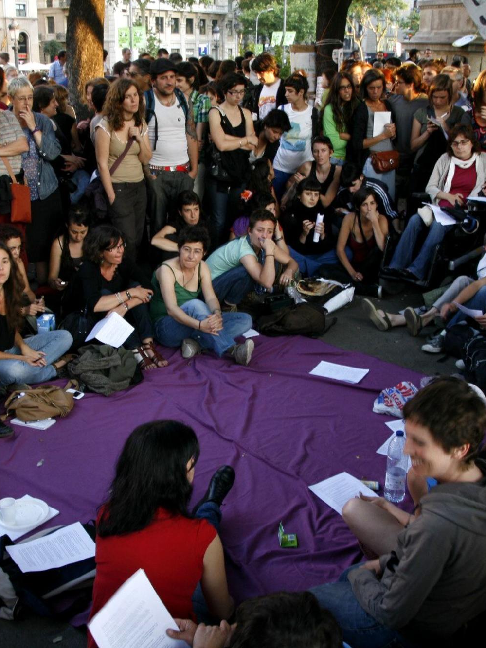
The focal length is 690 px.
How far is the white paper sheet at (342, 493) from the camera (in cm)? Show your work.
Edges: (308, 487), (377, 494)
Real size ≈ 38.2 cm
Size in pixels = √((377 - 308)² + (494 - 487)²) = 69 px
Depth = focal length · real size / size in pixels = 690 · 38.2 / 69 = 382.0 cm
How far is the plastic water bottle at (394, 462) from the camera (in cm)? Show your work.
Edges: (400, 429), (393, 503)
Real size ≈ 40.6 cm
Size in pixels = √((400 - 393)² + (503 - 429)²) = 74 px
Depth = focal length · real size / size in pixels = 690 · 40.6 / 74 = 378.6 cm
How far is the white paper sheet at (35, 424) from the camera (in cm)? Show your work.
Edges: (9, 421), (56, 421)
Real size ≈ 30.6 cm
Size in pixels = 56 - 9 = 47 px
Depth = focal length · real size / size in pixels = 690 · 30.6 / 47 = 449.2 cm
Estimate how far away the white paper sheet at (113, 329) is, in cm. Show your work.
Edges: (115, 311), (89, 341)
Real size ≈ 29.7 cm
Size in pixels = √((115 - 89)² + (341 - 311)²) = 40 px
Depth = focal length · real size / size in pixels = 690 · 29.7 / 40 = 512.3 cm
